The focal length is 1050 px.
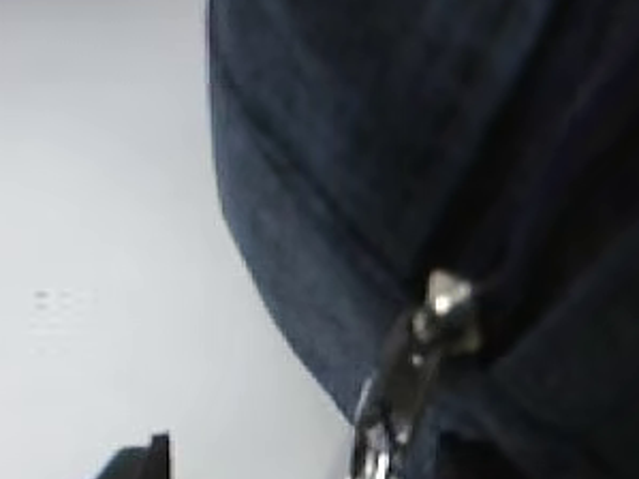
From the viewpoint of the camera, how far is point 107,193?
21.0cm

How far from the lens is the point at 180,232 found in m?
0.205

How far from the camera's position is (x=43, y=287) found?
198mm

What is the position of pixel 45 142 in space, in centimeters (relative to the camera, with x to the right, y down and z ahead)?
(-5.6, -2.0, 21.5)

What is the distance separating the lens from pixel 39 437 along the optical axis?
18.4 cm

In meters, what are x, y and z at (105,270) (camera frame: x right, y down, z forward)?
(-0.041, 0.006, 0.201)

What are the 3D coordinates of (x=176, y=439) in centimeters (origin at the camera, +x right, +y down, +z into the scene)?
(-2.5, 3.6, 18.5)

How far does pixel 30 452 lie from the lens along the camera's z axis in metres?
0.183

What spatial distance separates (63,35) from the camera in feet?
0.750

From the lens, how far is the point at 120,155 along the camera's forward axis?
21.4cm

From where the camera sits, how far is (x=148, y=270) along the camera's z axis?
20.1cm

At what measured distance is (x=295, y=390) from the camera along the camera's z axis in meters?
0.189
